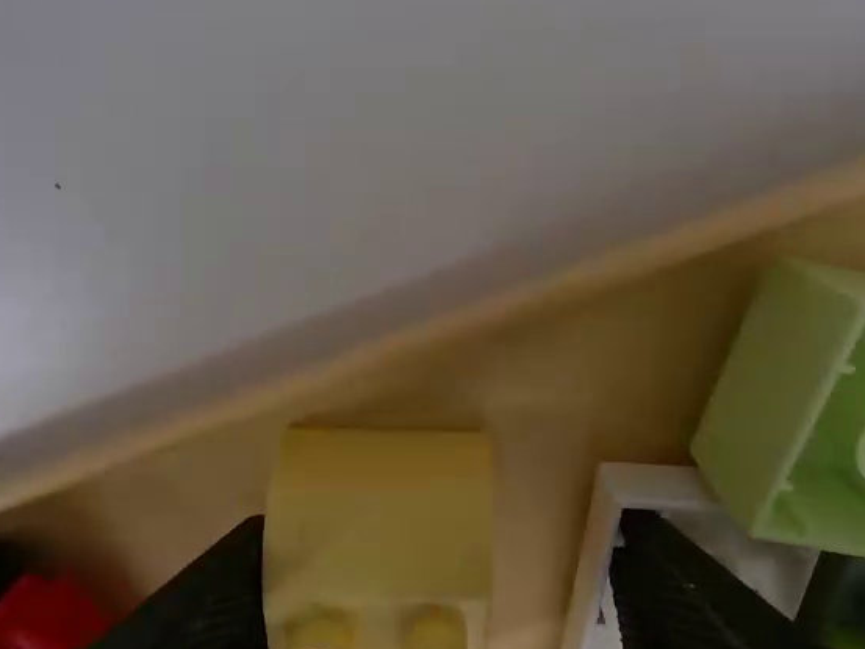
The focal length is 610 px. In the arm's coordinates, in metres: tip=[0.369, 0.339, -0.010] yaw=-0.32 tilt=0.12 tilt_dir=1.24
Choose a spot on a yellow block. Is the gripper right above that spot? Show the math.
Yellow block: pixel (380, 529)
Where the gripper would land: (446, 544)
Offset right in the picture ≈ -0.009 m
Offset up in the picture ≈ 0.016 m
Picture right, in the arm's axes = (cos(yaw), sin(yaw)) = (cos(-0.32), sin(-0.32)) = (0.949, -0.315)
Picture up, in the arm's axes = (-sin(yaw), cos(yaw)) = (0.315, 0.949)
Move = offset right * picture right + offset up * picture up = -0.009 * (0.949, -0.315) + 0.016 * (0.315, 0.949) = (-0.004, 0.018) m
Target = tip + move = (0.369, 0.339) + (-0.004, 0.018) = (0.365, 0.357) m
Distance to move = sqrt((-0.004)^2 + 0.018^2) = 0.018 m
Lined up (within 0.02 m)? 0.018 < 0.02, so yes
